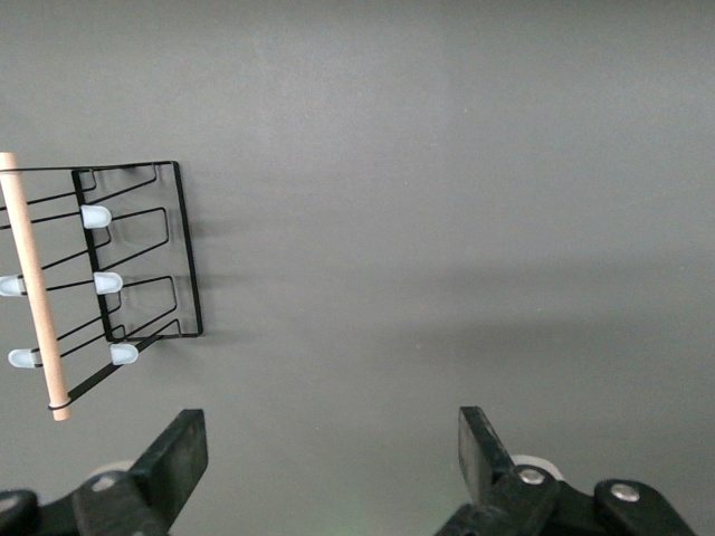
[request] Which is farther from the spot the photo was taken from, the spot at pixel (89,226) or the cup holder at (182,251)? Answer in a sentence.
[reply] Of the spot at pixel (89,226) and the cup holder at (182,251), the one with the larger depth is the cup holder at (182,251).
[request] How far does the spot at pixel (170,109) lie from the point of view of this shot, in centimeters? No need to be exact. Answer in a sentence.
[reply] Relative to the camera, the spot at pixel (170,109) sits at a depth of 51 cm.
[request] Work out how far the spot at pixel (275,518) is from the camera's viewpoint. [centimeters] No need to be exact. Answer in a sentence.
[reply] Measured from the camera, the spot at pixel (275,518) is 63 cm away.
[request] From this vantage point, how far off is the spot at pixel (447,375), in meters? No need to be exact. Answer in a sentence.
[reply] Along the camera's viewing axis, the spot at pixel (447,375) is 0.56 m out.
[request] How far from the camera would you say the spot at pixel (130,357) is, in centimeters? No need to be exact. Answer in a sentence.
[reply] Along the camera's viewing axis, the spot at pixel (130,357) is 42 cm out.
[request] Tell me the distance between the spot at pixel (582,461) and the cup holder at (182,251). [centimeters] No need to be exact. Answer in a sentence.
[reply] The real-world distance between the spot at pixel (582,461) and the cup holder at (182,251) is approximately 59 cm.
